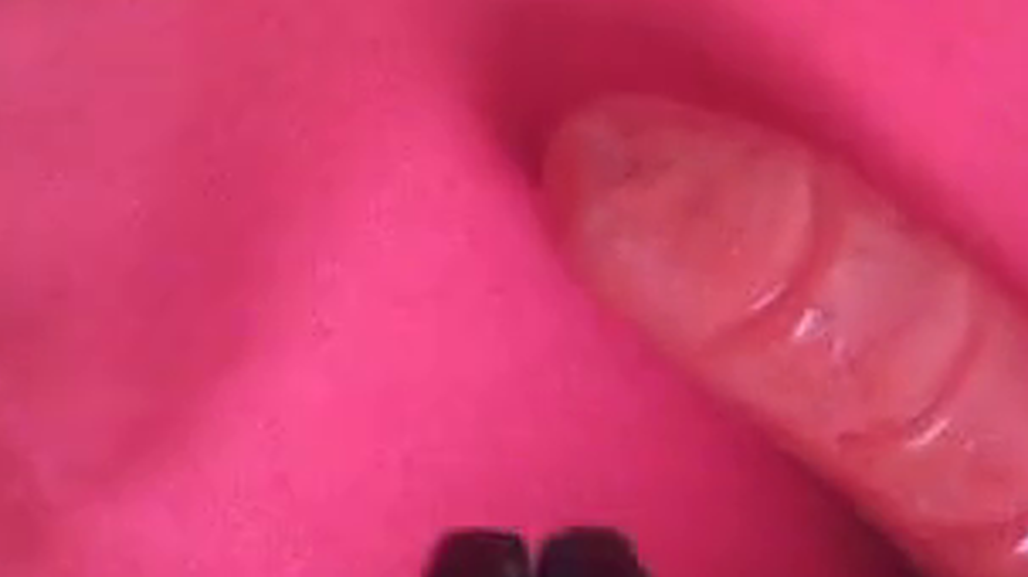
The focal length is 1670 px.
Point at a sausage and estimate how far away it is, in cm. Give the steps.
Location: (907, 419)
Opposite edges: (831, 486), (1006, 292)
Span in the image = sqrt((1006 - 831)**2 + (486 - 292)**2) = 261 px
Actual span ~ 2.8 cm
Depth = focal length * actual span / span in the image = 1670 * 2.8 / 261 = 17.9 cm
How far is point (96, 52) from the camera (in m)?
0.190
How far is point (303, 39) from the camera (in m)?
0.191
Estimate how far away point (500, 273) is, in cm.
19.1
